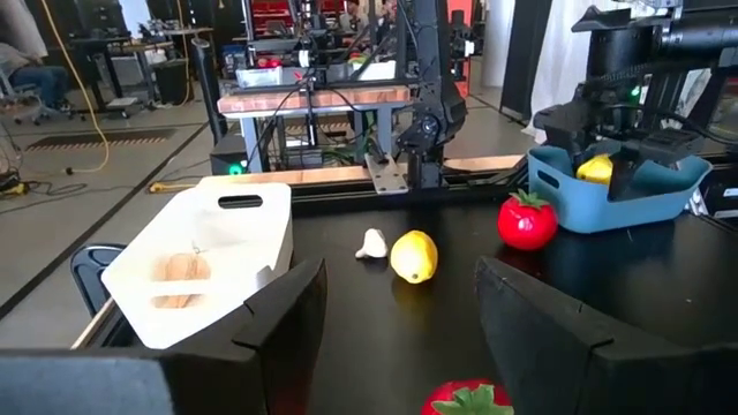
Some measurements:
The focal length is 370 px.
If the robot exchanged the positions of the lemon at 413,255 and the red tomato at 526,219, would the lemon at 413,255 appear on the left or right of the red tomato at 526,219? Return JSON. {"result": "right"}
Exchanging the red tomato at 526,219 with the lemon at 413,255, does the lemon at 413,255 travel toward the image's left or right side? Return JSON. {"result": "right"}
